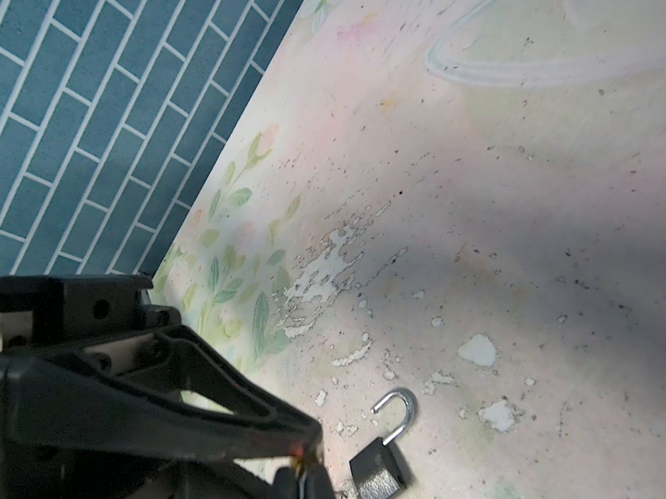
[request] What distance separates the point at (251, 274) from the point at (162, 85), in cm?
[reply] around 33.9 cm
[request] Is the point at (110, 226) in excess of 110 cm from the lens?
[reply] no
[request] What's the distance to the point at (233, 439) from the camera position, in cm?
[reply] around 9.4 cm
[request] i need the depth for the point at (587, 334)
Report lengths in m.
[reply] around 0.206 m
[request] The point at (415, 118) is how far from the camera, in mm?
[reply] around 340 mm
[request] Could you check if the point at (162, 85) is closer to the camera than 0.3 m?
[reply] no
